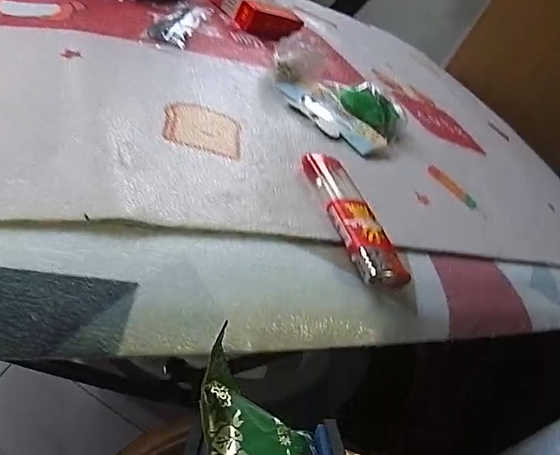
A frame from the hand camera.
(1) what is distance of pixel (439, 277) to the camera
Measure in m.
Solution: 0.238 metres
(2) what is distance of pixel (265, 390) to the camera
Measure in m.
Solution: 0.508 metres
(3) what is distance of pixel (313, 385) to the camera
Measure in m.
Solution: 0.539 metres
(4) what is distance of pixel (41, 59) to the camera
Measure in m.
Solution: 0.228 metres
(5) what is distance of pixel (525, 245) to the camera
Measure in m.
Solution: 0.324 metres
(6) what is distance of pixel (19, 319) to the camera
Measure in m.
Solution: 0.127 metres
